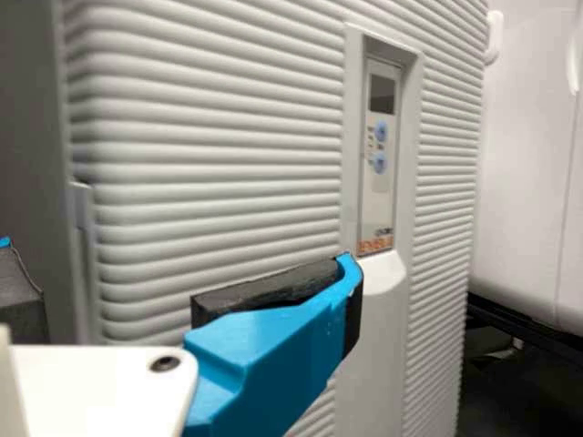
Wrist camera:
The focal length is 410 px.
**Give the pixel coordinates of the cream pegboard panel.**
Cream pegboard panel not found

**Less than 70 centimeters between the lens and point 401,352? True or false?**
True

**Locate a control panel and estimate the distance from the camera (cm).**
380,155, 24.1 centimeters

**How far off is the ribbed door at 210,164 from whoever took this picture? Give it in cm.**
16.2

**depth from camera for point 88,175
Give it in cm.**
14.6

